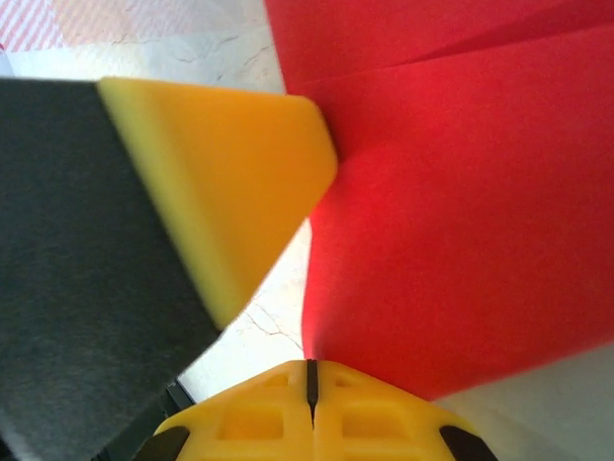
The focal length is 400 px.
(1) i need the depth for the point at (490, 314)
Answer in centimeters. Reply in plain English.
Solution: Its depth is about 6.3 cm.
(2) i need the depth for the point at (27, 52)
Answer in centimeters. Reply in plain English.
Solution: Its depth is about 31.9 cm.
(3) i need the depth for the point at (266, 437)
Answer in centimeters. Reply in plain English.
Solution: Its depth is about 7.1 cm.
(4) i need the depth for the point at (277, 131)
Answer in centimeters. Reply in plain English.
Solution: Its depth is about 6.3 cm.
